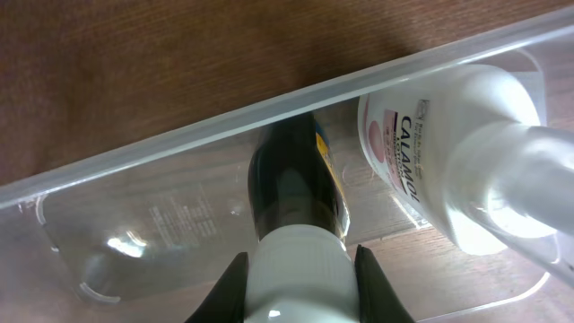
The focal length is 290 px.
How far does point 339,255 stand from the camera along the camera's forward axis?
7.2cm

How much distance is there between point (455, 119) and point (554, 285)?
23.2cm

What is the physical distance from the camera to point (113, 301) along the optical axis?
0.233 meters

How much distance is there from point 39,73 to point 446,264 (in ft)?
1.002

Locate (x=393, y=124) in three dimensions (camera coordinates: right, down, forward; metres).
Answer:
(0.043, -0.014, 0.115)

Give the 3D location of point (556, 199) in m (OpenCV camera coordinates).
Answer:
(0.055, 0.008, 0.058)

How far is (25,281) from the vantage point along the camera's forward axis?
229mm

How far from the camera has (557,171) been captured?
0.198ft

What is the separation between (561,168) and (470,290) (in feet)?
0.675

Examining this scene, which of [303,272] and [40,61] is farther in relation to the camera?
[40,61]

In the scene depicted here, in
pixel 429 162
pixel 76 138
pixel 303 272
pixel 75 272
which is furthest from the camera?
pixel 75 272

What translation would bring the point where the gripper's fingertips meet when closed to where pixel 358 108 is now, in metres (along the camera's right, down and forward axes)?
(0.045, -0.067, 0.084)

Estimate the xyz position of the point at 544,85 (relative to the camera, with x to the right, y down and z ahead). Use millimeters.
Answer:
(157, -45, 174)

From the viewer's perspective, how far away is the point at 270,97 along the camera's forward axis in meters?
0.180

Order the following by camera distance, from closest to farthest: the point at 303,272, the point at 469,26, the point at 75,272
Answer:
the point at 303,272 < the point at 469,26 < the point at 75,272

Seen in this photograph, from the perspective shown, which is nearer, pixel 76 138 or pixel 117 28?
pixel 117 28

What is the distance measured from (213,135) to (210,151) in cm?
1.1

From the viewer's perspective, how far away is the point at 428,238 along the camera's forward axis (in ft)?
0.682

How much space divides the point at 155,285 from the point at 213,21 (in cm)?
19.7

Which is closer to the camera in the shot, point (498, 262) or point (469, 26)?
point (469, 26)

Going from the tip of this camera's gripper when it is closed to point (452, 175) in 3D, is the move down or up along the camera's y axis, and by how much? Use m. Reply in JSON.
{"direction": "up", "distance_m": 0.031}

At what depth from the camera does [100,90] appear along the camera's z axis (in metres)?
0.183

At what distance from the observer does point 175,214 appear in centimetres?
20.6

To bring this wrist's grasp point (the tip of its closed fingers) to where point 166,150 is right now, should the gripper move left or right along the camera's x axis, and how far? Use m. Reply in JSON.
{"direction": "left", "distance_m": 0.078}

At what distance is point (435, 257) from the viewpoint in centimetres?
21.3

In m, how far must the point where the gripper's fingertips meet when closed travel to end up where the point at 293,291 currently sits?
0.034

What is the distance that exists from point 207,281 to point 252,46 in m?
0.174
